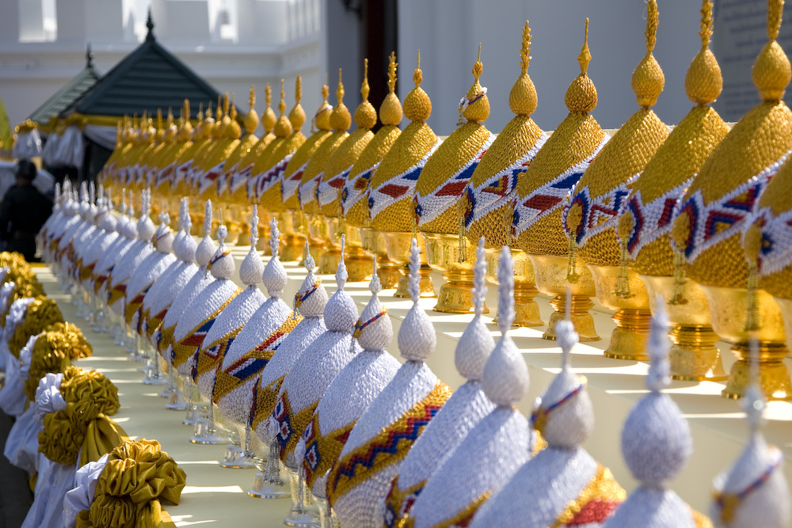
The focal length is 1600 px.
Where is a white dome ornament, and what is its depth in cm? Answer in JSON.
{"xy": [281, 368], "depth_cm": 240.5}
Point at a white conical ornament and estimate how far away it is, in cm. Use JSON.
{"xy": [349, 393], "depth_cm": 212.6}
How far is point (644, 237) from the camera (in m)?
2.34
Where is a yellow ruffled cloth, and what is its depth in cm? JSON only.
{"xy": [82, 421], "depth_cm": 312.5}
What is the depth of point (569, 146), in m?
2.65
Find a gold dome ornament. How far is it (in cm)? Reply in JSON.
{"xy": [552, 199], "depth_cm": 262.0}
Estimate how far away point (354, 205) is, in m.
3.53
